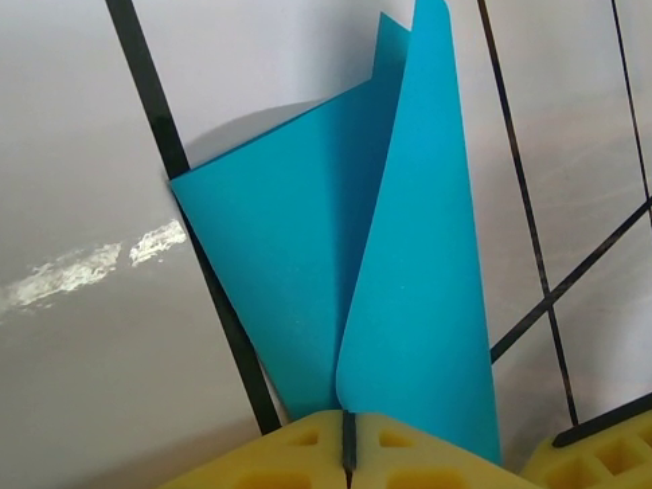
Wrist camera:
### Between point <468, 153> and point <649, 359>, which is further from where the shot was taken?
point <649, 359>

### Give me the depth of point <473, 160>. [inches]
5.3 inches

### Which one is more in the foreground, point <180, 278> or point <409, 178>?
point <180, 278>

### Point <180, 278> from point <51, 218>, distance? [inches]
0.8 inches

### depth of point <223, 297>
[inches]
3.4 inches

